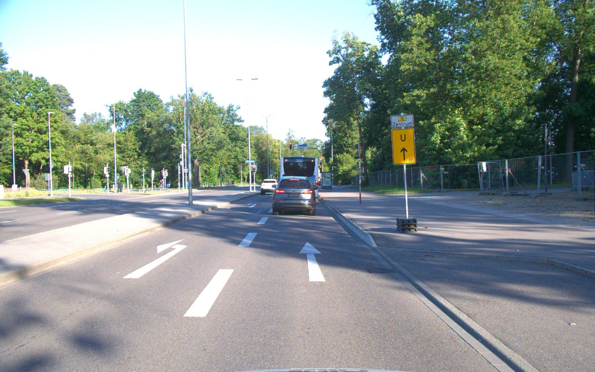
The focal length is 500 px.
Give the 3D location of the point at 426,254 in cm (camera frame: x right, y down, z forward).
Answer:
(252, 138, 1015)

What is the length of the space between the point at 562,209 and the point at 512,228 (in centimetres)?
567

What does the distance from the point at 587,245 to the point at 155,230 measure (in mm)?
10963

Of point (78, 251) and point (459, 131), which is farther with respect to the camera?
point (459, 131)

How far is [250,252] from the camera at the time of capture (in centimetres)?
1052

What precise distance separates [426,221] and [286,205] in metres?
7.36

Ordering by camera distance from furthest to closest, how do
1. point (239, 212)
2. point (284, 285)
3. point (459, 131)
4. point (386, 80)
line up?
1. point (386, 80)
2. point (459, 131)
3. point (239, 212)
4. point (284, 285)

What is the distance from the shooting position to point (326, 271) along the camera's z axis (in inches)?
339

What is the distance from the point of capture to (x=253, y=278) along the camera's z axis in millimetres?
7864

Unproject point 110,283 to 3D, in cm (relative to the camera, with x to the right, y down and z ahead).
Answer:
(-278, 139, 726)

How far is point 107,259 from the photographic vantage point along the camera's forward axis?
942 cm

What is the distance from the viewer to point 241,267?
897 centimetres

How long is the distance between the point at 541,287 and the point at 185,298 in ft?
15.7

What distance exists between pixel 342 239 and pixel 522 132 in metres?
32.2

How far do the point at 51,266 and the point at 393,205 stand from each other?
56.1ft

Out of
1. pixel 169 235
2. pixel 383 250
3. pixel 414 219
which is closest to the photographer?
pixel 383 250

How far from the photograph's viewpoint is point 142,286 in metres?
7.18

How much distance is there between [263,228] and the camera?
51.5ft

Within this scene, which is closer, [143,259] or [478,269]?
[478,269]

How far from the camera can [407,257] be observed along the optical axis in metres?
9.86

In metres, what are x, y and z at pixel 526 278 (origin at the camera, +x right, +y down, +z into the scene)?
(3.34, 1.35, 7.45)

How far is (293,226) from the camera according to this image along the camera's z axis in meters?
16.4

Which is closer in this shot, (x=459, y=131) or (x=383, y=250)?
(x=383, y=250)
